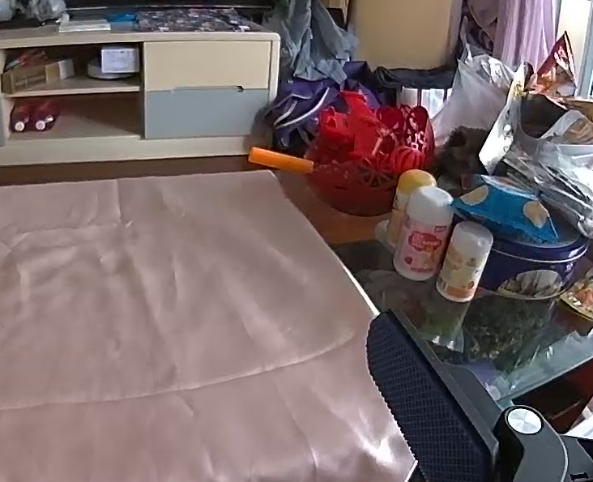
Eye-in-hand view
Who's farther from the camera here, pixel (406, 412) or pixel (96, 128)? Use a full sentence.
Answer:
Of pixel (406, 412) and pixel (96, 128), the camera is farther from pixel (96, 128).
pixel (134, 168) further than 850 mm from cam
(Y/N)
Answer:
Y
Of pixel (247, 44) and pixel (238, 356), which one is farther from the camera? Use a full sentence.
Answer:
Between pixel (247, 44) and pixel (238, 356), the one that lies farther from the camera is pixel (247, 44).
